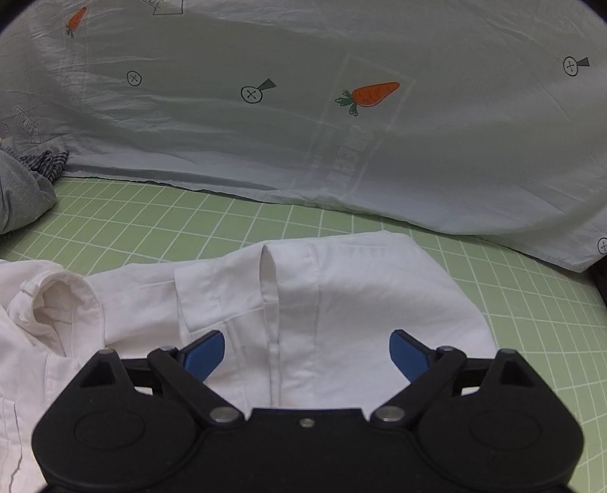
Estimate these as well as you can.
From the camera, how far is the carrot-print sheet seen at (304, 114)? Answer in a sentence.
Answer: The carrot-print sheet seen at (304, 114) has a depth from the camera of 30.3 centimeters.
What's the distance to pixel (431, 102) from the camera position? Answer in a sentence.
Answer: From where the picture was taken, pixel (431, 102) is about 26.1 centimeters away.
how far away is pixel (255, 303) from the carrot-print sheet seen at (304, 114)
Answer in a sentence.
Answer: The distance of the carrot-print sheet seen at (304, 114) from pixel (255, 303) is about 24.2 centimeters.
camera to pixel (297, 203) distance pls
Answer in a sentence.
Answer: Measured from the camera, pixel (297, 203) is 35.2 centimeters away.
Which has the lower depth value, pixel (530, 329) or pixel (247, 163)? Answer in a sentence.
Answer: Out of pixel (530, 329) and pixel (247, 163), closest to the camera is pixel (530, 329).
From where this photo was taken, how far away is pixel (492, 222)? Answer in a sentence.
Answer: In this image, the depth of pixel (492, 222) is roughly 33.1 centimeters.
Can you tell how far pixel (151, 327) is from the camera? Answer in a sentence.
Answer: Pixel (151, 327) lies at roughly 18.0 centimeters from the camera.
